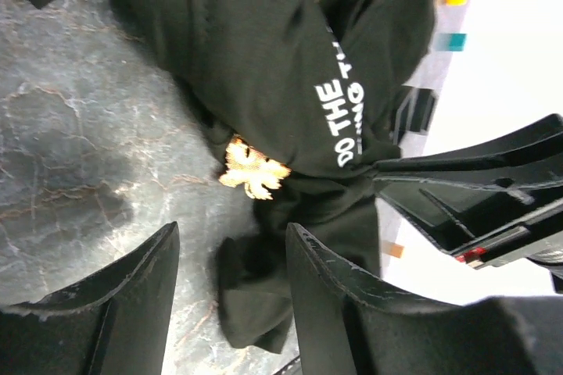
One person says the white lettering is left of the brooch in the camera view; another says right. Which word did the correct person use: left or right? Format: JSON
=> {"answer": "right"}
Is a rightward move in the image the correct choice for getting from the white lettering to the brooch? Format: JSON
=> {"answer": "no"}
